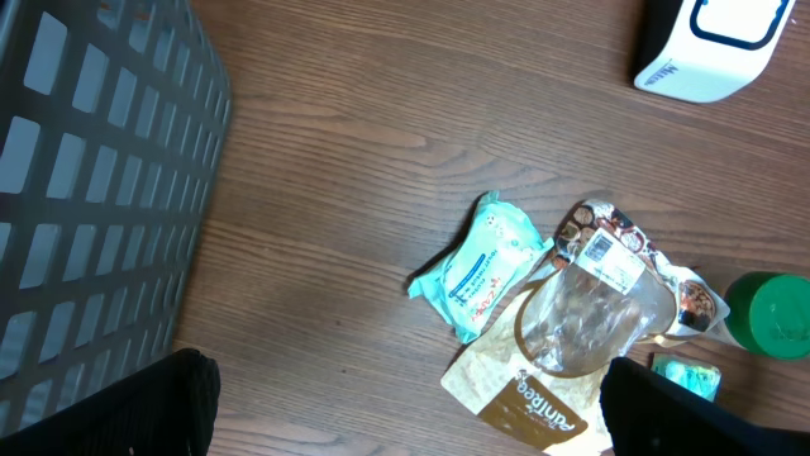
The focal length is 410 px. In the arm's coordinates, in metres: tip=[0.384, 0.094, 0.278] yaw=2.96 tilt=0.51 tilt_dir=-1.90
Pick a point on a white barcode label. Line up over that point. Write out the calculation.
White barcode label: pixel (605, 259)
Going straight down, the gripper lands at: (381, 280)
Error right in the image ≈ 0.194 m
Error up in the image ≈ 0.022 m
Image right, in the arm's axes = (cos(yaw), sin(yaw)) = (cos(2.96), sin(2.96)) = (-0.984, 0.181)
Image up, in the arm's axes = (-sin(yaw), cos(yaw)) = (-0.181, -0.984)
Move = error right * image right + error up * image up = 0.194 * (-0.984, 0.181) + 0.022 * (-0.181, -0.984) = (-0.195, 0.013) m
Target = tip + move = (0.384, 0.094) + (-0.195, 0.013) = (0.189, 0.107) m
Distance to move = sqrt((-0.195)^2 + 0.013^2) = 0.195 m
Lined up before moving (within 0.02 m)? 0.195 >= 0.02, so no
